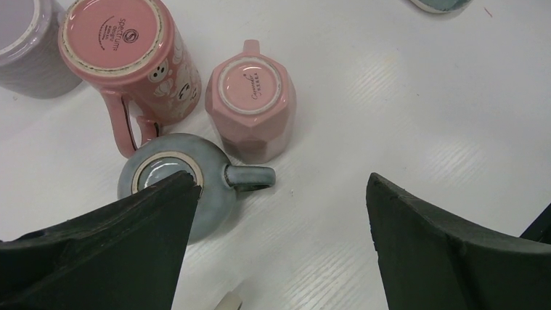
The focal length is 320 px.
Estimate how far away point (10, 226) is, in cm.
30.3
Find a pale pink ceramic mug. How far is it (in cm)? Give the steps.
Position in the image: (250, 104)
Edge pixels: (213, 121), (292, 84)
Apparent span = √((292 − 213)² + (121 − 84)²) = 87 px
Physical span ≈ 6.8 cm
Distance from the camera = focal length × physical span ÷ apparent span = 320 × 6.8 ÷ 87 = 25.0 cm
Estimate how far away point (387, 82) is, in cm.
36.9
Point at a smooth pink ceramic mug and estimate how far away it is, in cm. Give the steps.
Position in the image: (121, 46)
Edge pixels: (92, 84), (178, 32)
Apparent span = √((178 − 92)² + (84 − 32)²) = 100 px
Physical span ≈ 7.4 cm
Distance from the camera = focal length × physical span ÷ apparent span = 320 × 7.4 ÷ 100 = 23.7 cm
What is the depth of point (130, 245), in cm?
9.0
